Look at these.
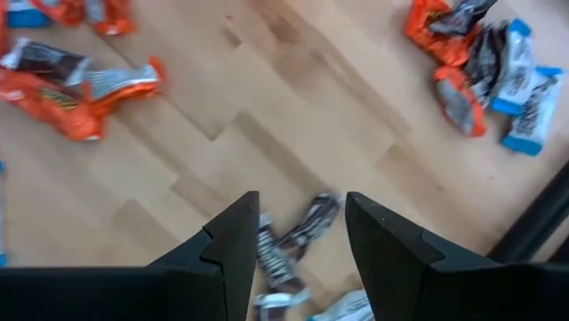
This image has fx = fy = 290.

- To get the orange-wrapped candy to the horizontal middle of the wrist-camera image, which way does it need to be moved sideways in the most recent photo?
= left
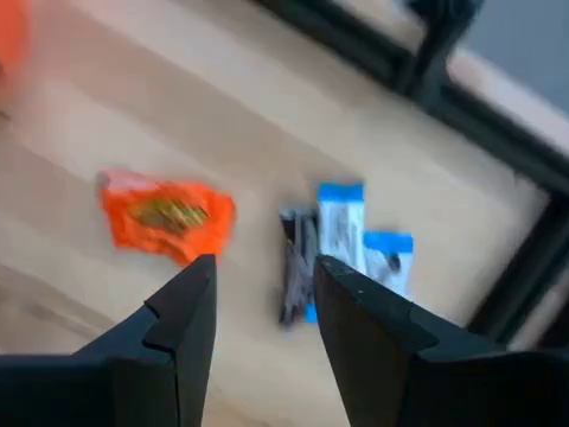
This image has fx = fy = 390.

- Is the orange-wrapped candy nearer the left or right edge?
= left
